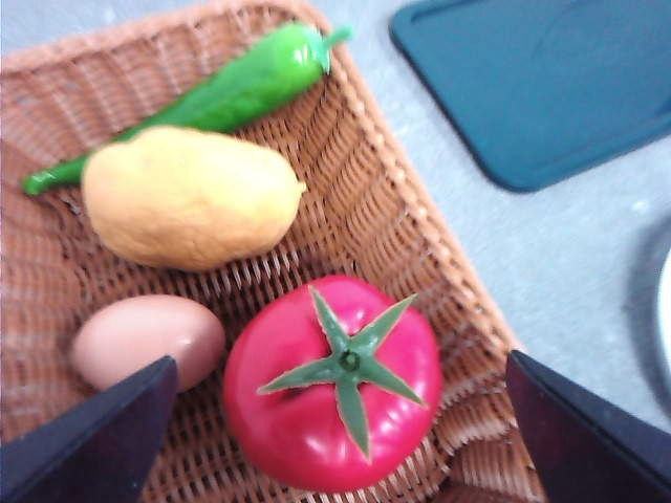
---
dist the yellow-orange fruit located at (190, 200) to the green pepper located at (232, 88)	2.9 inches
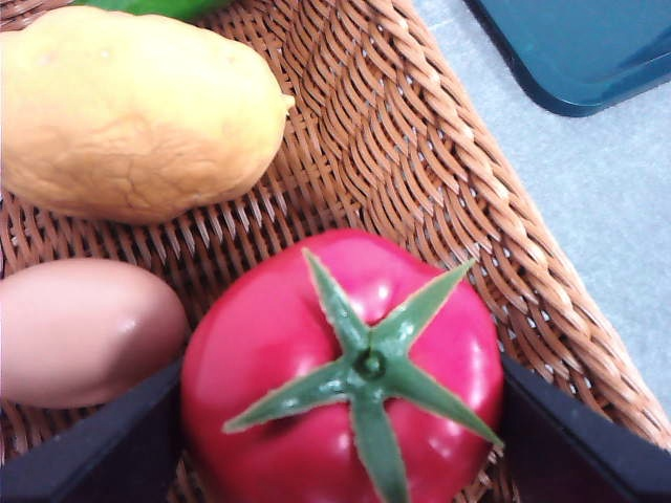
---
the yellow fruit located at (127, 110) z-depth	5.2 inches
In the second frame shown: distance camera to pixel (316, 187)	7.5 inches
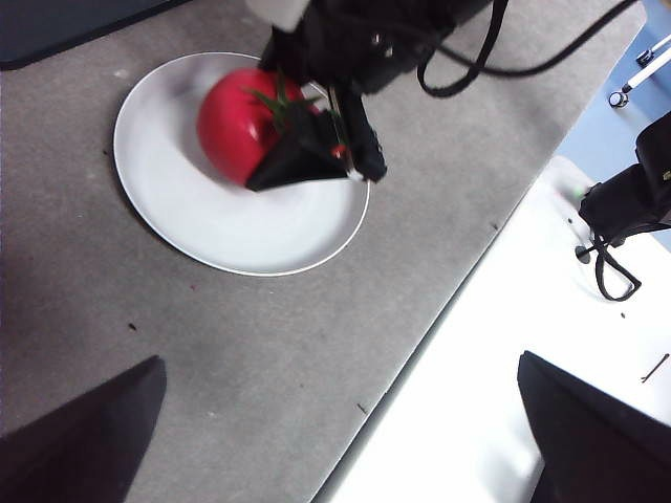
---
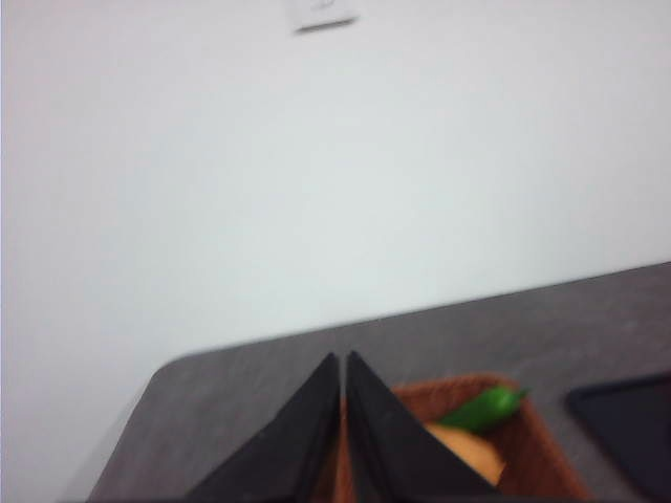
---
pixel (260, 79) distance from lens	26.5 inches
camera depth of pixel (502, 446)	18.4 inches
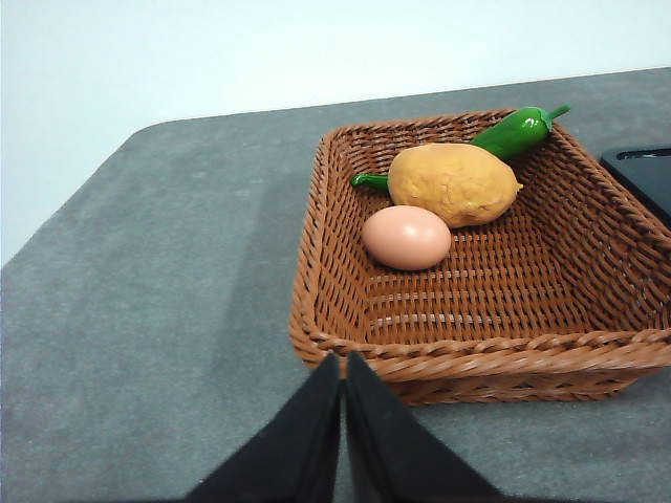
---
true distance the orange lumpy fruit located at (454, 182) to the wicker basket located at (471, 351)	6.4 inches
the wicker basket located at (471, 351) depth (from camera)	7.6 inches
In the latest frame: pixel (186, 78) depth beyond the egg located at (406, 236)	14.3 inches
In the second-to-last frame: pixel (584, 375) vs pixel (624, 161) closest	Pixel (584, 375)
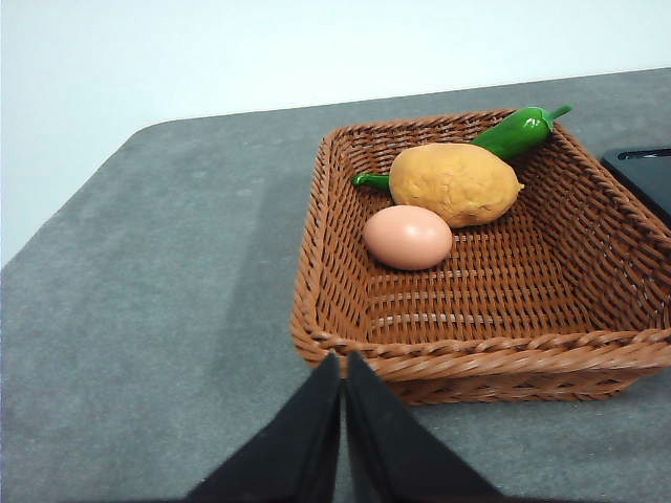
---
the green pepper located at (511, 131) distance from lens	14.8 inches
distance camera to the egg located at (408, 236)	12.0 inches
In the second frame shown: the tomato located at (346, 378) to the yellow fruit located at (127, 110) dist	3.7 inches
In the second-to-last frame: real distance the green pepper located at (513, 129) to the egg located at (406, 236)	5.6 inches
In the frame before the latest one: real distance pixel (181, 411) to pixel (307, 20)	21.6 inches
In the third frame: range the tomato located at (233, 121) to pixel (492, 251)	10.4 inches
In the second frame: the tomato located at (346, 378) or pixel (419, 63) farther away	Pixel (419, 63)
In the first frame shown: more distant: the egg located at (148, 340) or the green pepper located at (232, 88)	The green pepper
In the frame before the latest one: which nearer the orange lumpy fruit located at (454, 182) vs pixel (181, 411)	Pixel (181, 411)
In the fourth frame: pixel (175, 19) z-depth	25.2 inches
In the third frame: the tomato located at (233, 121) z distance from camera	12.0 inches
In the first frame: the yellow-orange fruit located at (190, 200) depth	7.9 inches
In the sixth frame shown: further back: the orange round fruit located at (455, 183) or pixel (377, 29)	Pixel (377, 29)
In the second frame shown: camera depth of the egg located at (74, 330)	5.3 inches
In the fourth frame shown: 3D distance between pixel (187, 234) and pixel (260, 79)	10.0 inches
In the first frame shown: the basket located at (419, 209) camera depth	8.2 inches
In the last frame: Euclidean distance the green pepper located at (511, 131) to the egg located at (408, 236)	5.6 inches
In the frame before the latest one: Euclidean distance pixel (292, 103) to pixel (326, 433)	25.9 inches
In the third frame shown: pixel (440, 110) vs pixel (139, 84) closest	Pixel (139, 84)
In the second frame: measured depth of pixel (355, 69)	6.8 inches
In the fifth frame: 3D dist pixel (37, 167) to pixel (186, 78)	10.8 inches
